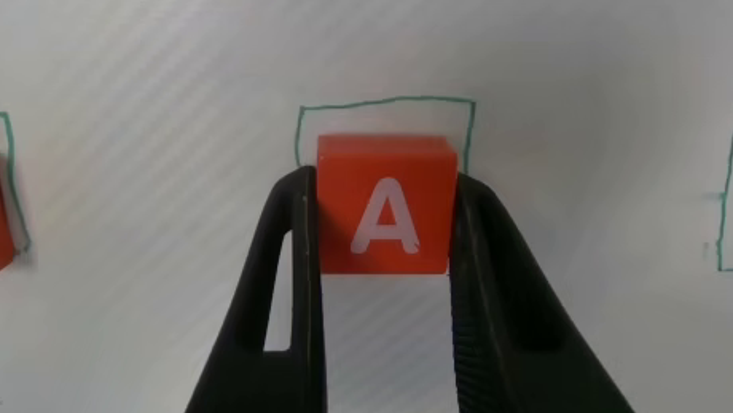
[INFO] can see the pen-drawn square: Yes.
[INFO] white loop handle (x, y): Not in view.
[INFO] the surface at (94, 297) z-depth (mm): 133
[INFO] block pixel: (383, 203)
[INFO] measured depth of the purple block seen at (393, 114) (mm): Not in this picture.
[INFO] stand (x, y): No stand in this image.
